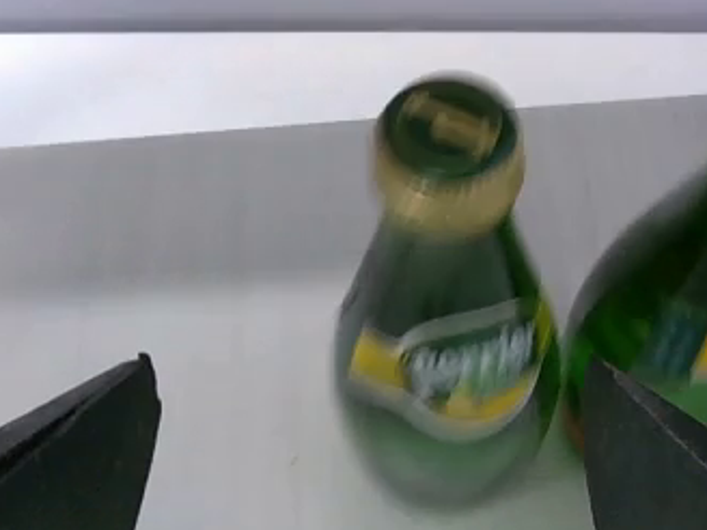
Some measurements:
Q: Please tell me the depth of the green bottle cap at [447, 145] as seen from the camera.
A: Approximately 150 millimeters
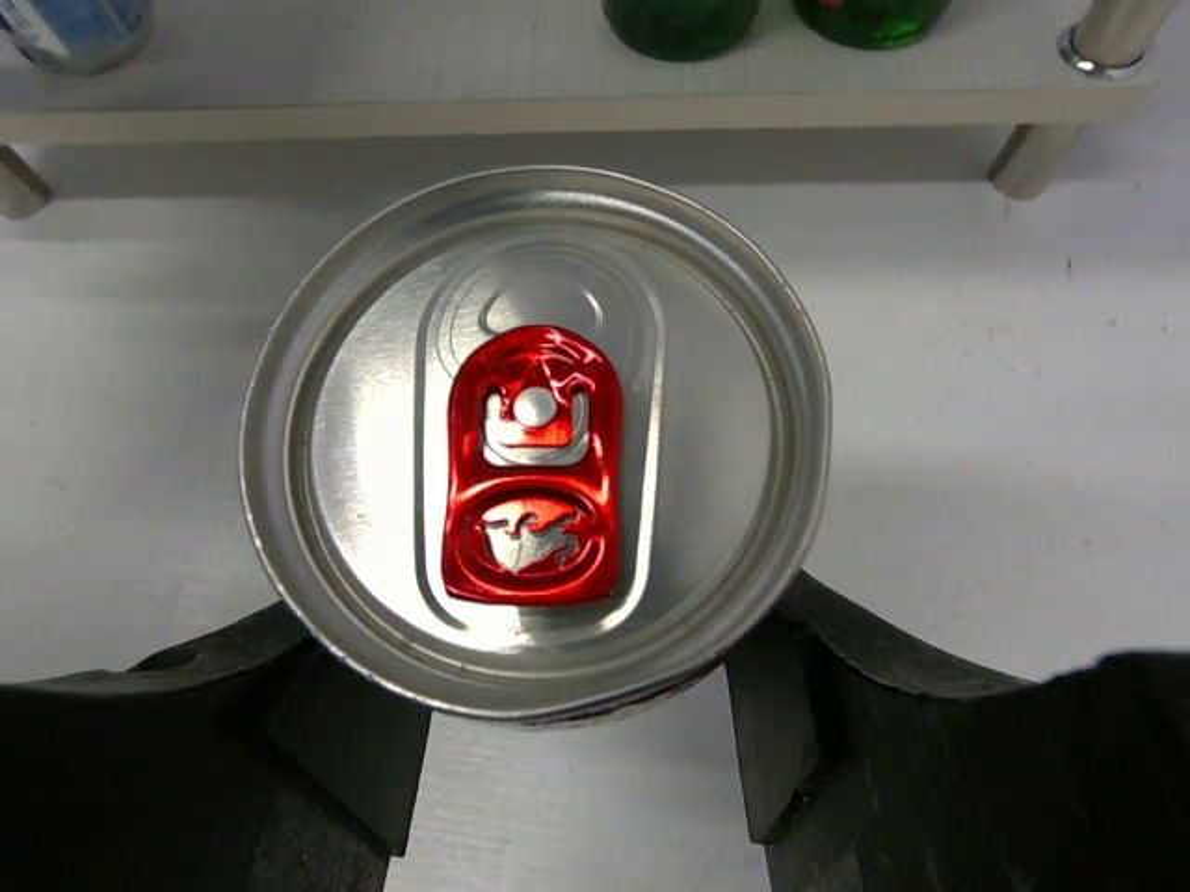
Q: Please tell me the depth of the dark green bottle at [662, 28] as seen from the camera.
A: Approximately 259 millimeters
